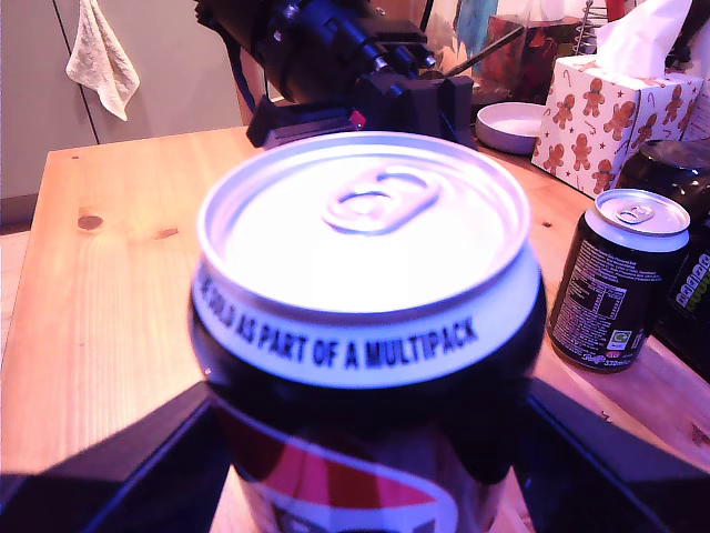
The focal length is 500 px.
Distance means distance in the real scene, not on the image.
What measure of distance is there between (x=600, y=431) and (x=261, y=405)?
63 mm

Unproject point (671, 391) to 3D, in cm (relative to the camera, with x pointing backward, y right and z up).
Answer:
(-33.9, 20.8, -8.2)

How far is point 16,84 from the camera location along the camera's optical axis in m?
1.571

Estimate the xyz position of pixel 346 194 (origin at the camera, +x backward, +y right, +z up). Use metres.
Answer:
(-0.091, -0.003, 0.013)

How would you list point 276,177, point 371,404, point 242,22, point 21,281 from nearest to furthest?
point 371,404 < point 276,177 < point 242,22 < point 21,281

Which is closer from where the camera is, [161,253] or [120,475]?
[120,475]

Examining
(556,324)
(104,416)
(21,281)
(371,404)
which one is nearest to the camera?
(371,404)

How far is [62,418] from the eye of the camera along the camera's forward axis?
12.66 inches

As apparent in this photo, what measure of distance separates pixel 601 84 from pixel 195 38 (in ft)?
4.943

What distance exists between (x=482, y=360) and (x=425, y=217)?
0.027 metres

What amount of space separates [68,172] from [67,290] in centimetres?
24.6

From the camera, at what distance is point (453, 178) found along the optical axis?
0.311 feet

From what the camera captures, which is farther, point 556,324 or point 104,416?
point 556,324

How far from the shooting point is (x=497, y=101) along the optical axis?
28.77 inches

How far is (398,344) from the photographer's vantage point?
6.7cm

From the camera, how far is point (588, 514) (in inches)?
3.44

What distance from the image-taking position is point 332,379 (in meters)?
0.067

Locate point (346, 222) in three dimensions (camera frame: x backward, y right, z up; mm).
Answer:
(-83, -3, 8)

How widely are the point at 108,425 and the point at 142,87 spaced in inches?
64.98

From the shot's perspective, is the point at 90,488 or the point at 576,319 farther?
the point at 576,319

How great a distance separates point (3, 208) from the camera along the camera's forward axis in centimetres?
179.5

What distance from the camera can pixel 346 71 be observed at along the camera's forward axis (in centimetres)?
22.8

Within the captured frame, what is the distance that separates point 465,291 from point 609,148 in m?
0.520
